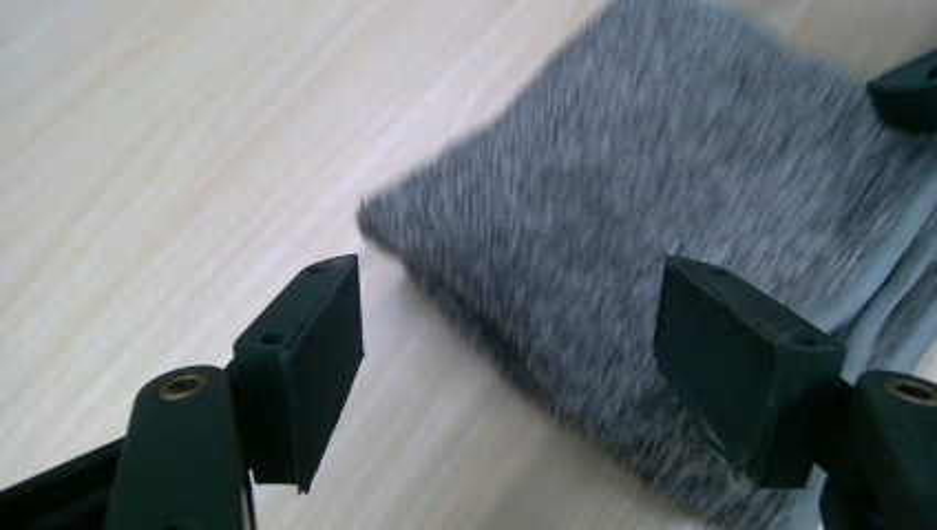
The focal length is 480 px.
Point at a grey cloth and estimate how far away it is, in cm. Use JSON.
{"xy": [688, 144], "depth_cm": 14.4}
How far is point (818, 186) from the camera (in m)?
0.141
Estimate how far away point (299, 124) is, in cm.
19.3
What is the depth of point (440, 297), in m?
0.155
